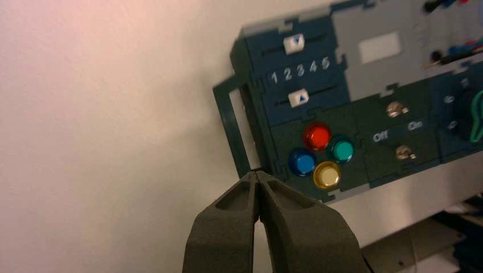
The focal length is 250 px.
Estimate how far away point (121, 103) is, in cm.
32.7
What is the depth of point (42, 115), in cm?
31.6
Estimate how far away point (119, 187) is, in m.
0.34
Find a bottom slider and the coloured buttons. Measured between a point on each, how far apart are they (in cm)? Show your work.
Bottom slider: pixel (298, 98), depth: about 25.3 cm
Coloured buttons: pixel (315, 137), depth: about 26.7 cm
Difference across the image: about 4.6 cm
Depth difference = 26.7 - 25.3 = 1.4 cm
Straight-line distance = sqrt(difference across the image^2 + depth difference^2) = sqrt(4.6^2 + 1.4^2) = 4.8 cm
